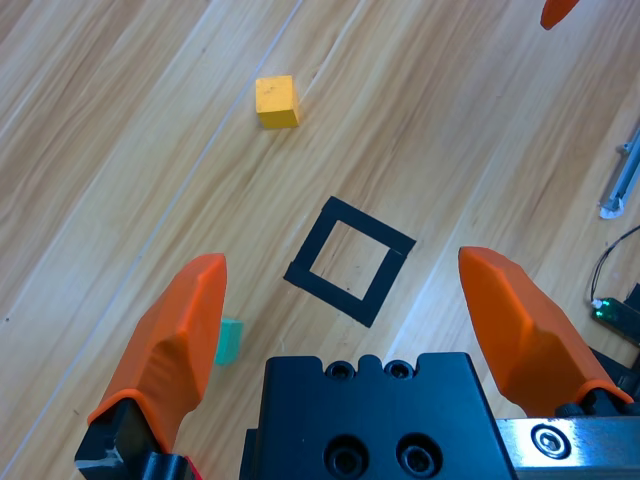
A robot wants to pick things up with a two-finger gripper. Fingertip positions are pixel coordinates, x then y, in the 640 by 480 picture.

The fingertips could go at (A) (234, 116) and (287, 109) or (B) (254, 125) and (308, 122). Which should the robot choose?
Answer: B

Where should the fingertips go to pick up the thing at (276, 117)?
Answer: [[254, 111], [306, 105]]

